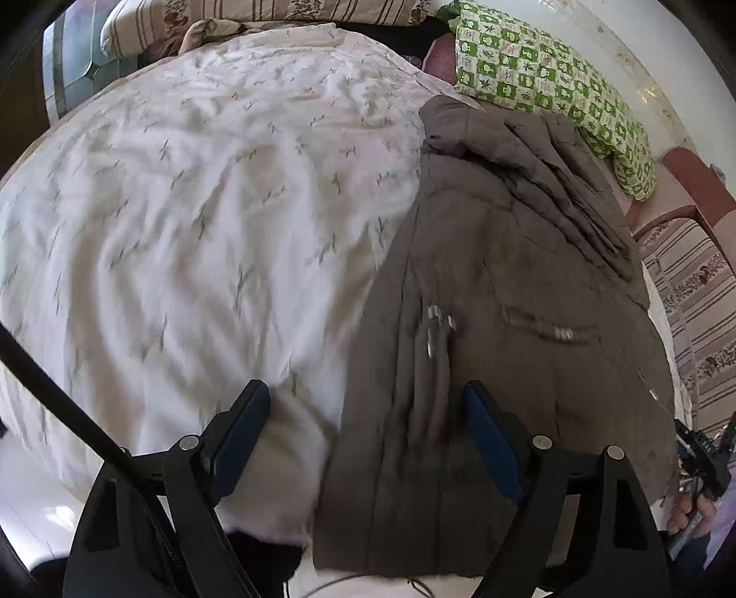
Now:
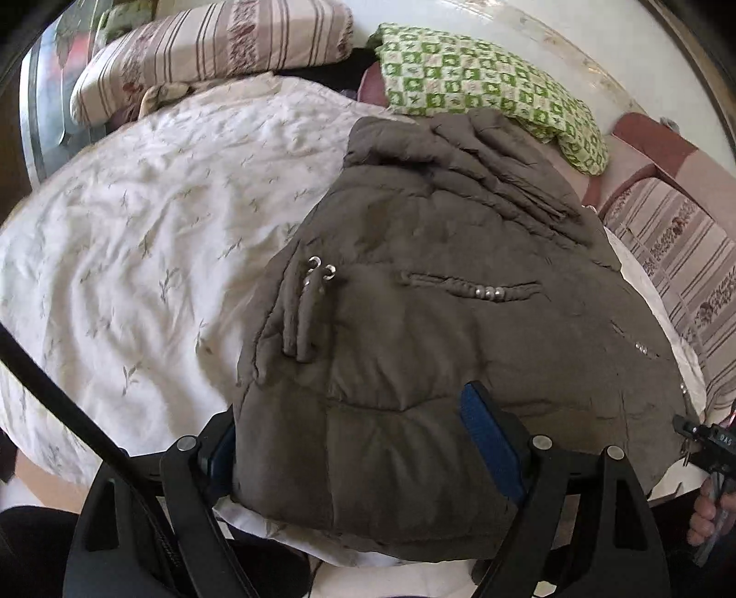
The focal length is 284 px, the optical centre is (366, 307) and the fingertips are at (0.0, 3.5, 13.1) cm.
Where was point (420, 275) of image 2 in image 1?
[516, 312]
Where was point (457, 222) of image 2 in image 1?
[538, 247]
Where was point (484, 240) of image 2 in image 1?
[557, 270]
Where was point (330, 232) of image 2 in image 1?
[441, 250]
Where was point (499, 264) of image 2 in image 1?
[569, 301]
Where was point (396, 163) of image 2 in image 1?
[480, 161]
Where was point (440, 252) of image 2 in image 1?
[529, 284]
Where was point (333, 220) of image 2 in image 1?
[445, 236]
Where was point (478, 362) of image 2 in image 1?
[556, 412]
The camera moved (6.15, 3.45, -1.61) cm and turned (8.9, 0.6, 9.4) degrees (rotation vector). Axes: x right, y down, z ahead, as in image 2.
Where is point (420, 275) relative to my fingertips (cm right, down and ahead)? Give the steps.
In image 1: (516, 312)
Lens distortion: too large to triangulate
Estimated depth ~ 17.8 cm
Right of the camera = (x - centre x) * depth / focal length = (420 - 366) * 17.8 / 284 = 3.4 cm
Down from the camera = (y - centre y) * depth / focal length = (275 - 307) * 17.8 / 284 = -2.0 cm
From the fingertips = (right, down, depth) - fingertips = (3.4, -2.0, 17.8) - (0.0, 3.5, 13.1) = (3.4, -5.5, 4.7) cm
Between the fingers? no
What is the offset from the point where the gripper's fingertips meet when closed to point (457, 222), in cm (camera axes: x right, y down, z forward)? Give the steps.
In image 1: (538, 247)
Lens distortion: too large to triangulate
Estimated depth ~ 24.6 cm
Right of the camera ~ 8.5 cm
Down from the camera ~ -7.9 cm
From the fingertips = (right, down, depth) - fingertips = (8.5, -7.9, 24.6) - (0.0, 3.5, 13.1) = (8.5, -11.4, 11.5) cm
Between the fingers? no
